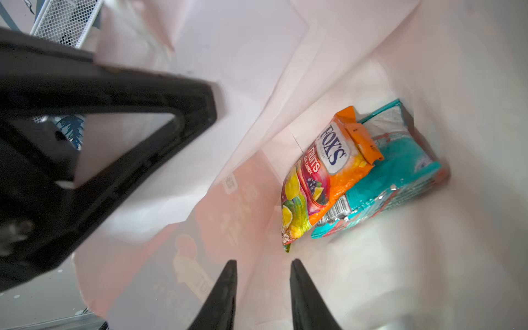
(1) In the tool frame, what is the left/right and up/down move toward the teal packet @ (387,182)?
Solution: The offset is 101 millimetres to the right and 7 millimetres up.
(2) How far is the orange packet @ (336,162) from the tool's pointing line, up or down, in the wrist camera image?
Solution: Nudge it 9 millimetres up.
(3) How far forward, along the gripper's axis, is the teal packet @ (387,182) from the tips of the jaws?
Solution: Close to 63 millimetres.
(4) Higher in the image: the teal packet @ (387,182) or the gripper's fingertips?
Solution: The teal packet @ (387,182) is higher in the image.
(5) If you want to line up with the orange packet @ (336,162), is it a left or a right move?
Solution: The answer is right.
